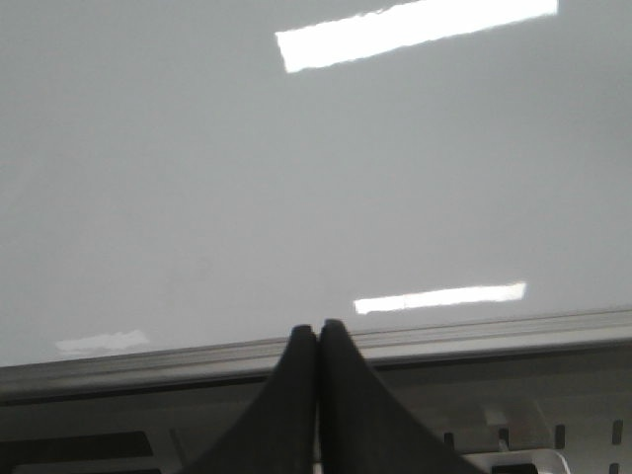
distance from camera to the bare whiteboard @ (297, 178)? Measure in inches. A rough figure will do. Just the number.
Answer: 13
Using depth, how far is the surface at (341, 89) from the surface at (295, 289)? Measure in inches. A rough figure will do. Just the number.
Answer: 5
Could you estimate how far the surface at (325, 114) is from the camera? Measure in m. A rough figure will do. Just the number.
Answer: 0.32
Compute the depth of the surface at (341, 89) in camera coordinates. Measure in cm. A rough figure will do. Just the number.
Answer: 32
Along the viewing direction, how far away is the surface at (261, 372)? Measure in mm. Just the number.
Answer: 298
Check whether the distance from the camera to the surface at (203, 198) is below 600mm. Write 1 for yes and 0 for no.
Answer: 1
